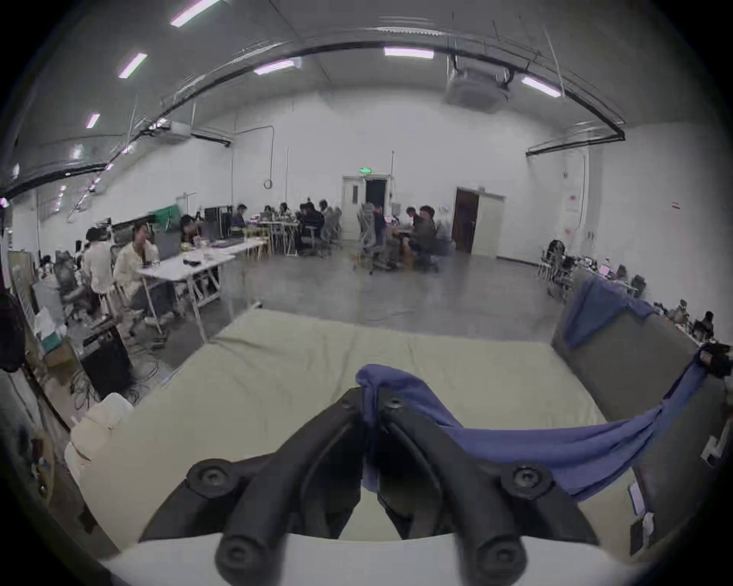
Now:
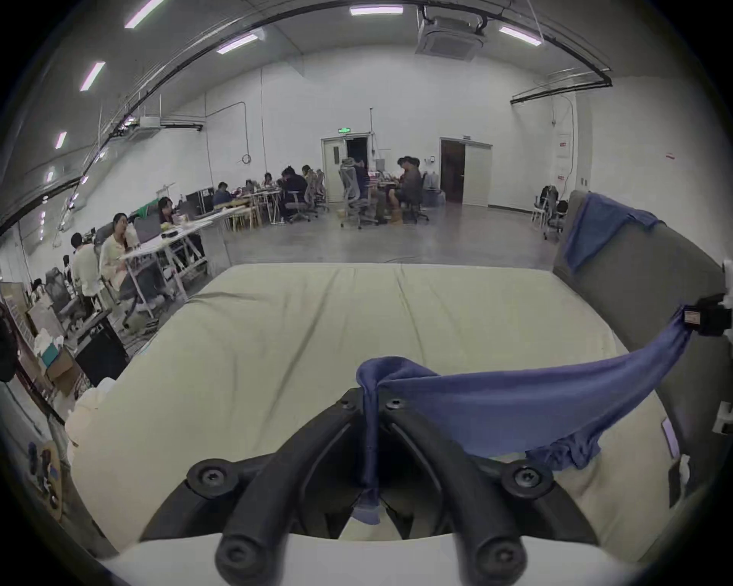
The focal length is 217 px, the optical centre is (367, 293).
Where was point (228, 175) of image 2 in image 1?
[248, 196]
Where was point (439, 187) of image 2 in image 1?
[451, 236]
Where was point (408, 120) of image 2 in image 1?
[427, 166]
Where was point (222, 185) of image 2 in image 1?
[242, 207]
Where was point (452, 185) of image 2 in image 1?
[463, 234]
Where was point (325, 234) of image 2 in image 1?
[337, 275]
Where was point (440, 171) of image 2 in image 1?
[453, 220]
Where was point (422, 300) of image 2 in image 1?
[431, 376]
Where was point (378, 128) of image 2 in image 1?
[398, 172]
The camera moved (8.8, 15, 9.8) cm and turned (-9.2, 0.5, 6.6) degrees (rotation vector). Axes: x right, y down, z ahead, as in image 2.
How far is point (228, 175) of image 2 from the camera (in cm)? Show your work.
In image 1: (248, 196)
Lens distortion: too large to triangulate
Estimated depth ≈ 596.4 cm
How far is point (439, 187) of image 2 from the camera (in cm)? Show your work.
In image 1: (451, 236)
Lens distortion: too large to triangulate
Estimated depth ≈ 585.1 cm
